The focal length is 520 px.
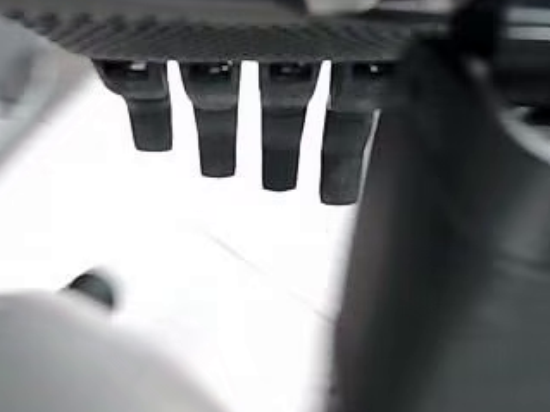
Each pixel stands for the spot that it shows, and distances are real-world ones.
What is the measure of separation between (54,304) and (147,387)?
3.3cm

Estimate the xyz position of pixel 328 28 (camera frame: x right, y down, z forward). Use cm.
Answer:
(0.7, -2.4, 7.1)

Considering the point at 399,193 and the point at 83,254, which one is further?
the point at 83,254

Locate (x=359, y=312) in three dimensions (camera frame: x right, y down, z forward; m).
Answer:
(0.012, 0.015, 0.075)

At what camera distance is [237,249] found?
2.034 feet

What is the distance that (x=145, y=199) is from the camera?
0.606 m

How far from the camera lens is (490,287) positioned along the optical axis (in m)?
0.058

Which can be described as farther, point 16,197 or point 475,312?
point 16,197

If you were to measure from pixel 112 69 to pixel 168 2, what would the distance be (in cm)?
5.6

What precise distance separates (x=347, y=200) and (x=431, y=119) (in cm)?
9.3

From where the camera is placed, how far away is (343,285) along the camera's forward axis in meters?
0.081

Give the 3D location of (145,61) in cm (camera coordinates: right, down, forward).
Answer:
(-2.4, -2.7, 9.6)

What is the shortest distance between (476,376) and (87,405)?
86 mm

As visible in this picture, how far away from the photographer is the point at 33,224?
55.5 cm

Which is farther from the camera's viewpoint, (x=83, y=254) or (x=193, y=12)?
(x=83, y=254)

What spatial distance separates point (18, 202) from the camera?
55.8 cm

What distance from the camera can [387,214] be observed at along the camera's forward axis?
0.228ft

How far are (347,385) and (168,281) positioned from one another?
1.708 ft

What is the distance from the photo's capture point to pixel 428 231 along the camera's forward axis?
0.205ft

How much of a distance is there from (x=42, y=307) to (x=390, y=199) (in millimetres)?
99

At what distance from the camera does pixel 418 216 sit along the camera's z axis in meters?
0.064
